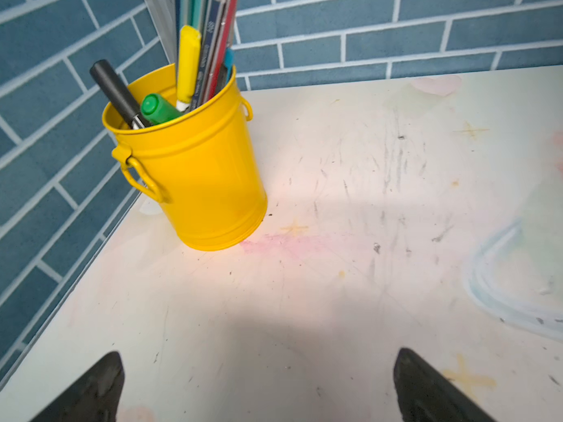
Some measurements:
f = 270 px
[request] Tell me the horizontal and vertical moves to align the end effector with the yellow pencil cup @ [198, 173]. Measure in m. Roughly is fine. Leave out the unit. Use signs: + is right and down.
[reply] (-0.04, -0.02)
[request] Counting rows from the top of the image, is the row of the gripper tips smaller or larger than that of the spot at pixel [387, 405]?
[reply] smaller
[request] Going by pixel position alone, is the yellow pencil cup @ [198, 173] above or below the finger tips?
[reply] above
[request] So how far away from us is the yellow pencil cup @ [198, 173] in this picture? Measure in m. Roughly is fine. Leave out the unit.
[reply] 0.19
